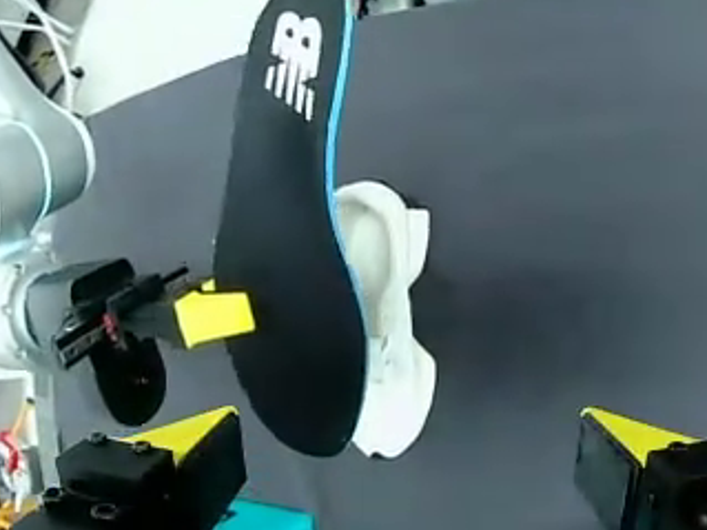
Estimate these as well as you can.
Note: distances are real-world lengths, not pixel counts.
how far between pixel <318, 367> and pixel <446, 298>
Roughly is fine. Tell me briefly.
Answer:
Somewhere around 29cm.
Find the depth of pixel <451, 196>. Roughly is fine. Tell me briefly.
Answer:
Estimated at 52cm.
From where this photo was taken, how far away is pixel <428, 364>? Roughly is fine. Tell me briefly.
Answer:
Estimated at 50cm.
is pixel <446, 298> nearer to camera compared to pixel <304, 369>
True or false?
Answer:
false
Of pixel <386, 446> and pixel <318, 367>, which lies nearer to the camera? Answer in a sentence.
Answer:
Pixel <318, 367> is the nearer one.
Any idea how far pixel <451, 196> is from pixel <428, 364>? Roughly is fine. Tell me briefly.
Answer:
~19cm
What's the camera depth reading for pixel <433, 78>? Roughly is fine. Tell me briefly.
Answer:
Depth: 55cm.
